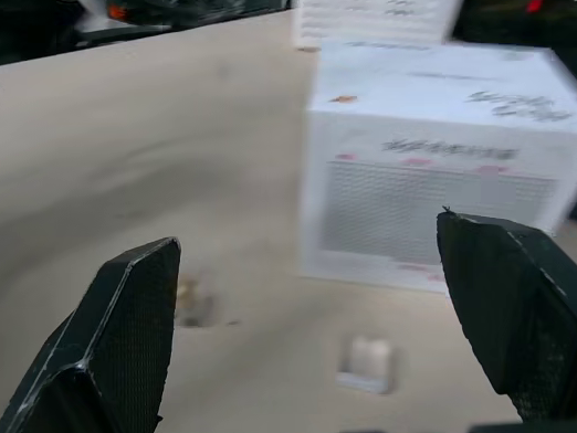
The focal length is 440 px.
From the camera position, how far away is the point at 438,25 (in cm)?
61.9

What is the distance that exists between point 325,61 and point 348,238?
0.125 m

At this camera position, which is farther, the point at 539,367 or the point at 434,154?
the point at 434,154

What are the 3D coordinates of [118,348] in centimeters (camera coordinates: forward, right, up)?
(6.5, -2.6, -2.0)

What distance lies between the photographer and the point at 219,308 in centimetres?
31.3

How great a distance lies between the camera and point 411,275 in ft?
1.059

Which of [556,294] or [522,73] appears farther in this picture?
[522,73]

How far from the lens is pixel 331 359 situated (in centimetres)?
29.3

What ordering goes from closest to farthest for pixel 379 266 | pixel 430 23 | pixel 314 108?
pixel 314 108 < pixel 379 266 < pixel 430 23

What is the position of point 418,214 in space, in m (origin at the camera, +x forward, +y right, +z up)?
(0.291, 0.085, 0.001)

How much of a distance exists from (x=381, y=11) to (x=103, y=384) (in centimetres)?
67.0

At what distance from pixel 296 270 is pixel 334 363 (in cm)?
8.5

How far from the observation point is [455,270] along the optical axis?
94 millimetres

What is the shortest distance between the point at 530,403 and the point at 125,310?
0.067m

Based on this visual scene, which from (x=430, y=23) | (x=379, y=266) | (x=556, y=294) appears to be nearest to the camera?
(x=556, y=294)

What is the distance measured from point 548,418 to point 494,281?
23 mm

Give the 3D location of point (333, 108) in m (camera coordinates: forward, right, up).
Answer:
(0.256, 0.026, 0.063)

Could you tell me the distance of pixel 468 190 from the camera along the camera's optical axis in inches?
10.82

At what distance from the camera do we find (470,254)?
0.287ft

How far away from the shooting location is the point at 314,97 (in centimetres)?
26.4

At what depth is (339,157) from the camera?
272 mm

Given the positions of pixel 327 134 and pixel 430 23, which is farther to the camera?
pixel 430 23

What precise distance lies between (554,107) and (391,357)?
18.7 cm
